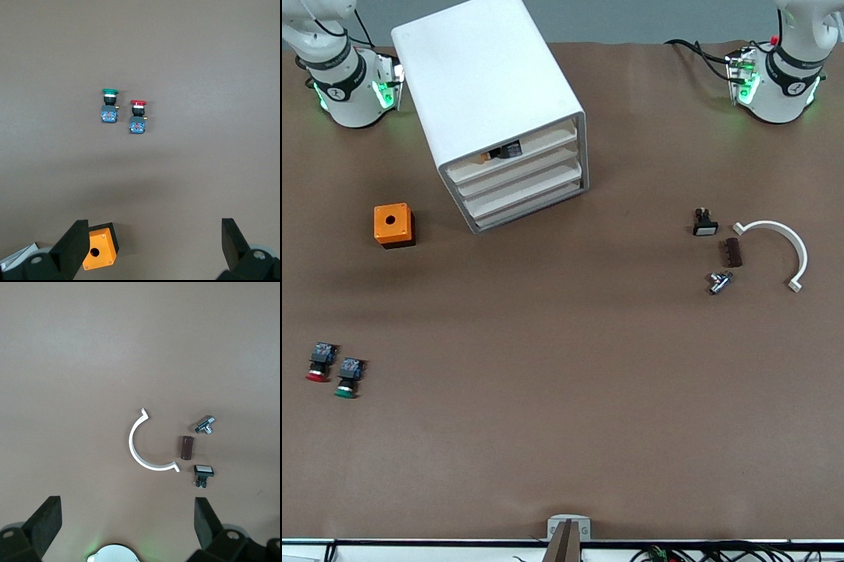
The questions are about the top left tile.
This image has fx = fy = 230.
The Euclidean distance from the gripper fingertips to the red button near <137, 116> is 39.5 cm.
